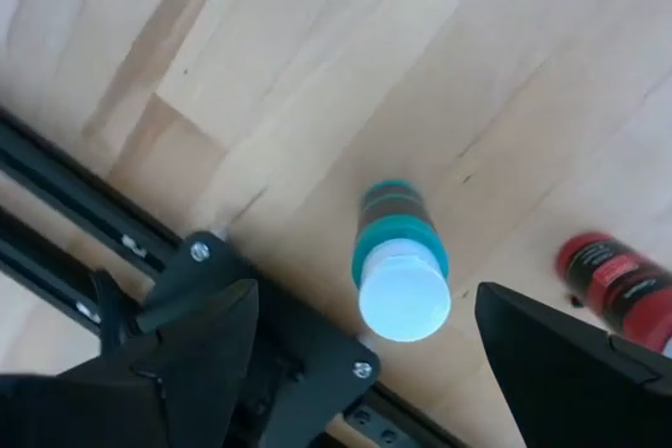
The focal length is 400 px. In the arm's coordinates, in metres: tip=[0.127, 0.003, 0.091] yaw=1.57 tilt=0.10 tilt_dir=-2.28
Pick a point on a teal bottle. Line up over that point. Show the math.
Teal bottle: at (398, 260)
Spot straight below the gripper: (365, 283)
Gap right in the image ≈ 0.010 m
Gap up in the image ≈ 0.007 m
Image right, in the arm's axes = (cos(yaw), sin(yaw)) = (cos(1.57), sin(1.57)) = (0.001, 1.000)
Image up, in the arm's axes = (-sin(yaw), cos(yaw)) = (-1.000, 0.001)
Move = gap right * image right + gap up * image up = 0.010 * (0.001, 1.000) + 0.007 * (-1.000, 0.001) = (-0.007, 0.010) m
New position = tip + move = (0.127, 0.003) + (-0.007, 0.010) = (0.120, 0.013) m
Distance to move = sqrt((-0.007)^2 + 0.010^2) = 0.012 m
Already lined up (within 0.02 m)? 0.012 < 0.02, so yes
